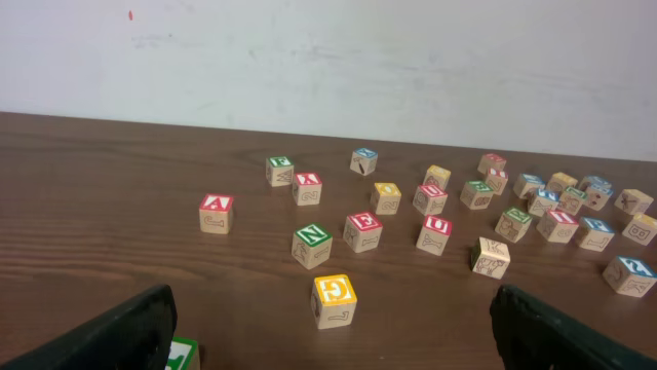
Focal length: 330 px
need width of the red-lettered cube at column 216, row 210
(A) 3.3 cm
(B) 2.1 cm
(A) 3.3 cm
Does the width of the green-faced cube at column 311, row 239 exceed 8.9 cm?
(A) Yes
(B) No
(B) No
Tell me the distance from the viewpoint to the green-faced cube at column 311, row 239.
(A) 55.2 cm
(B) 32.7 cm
(B) 32.7 cm
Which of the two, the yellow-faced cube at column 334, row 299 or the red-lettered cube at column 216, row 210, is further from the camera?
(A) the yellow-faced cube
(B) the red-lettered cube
(B) the red-lettered cube
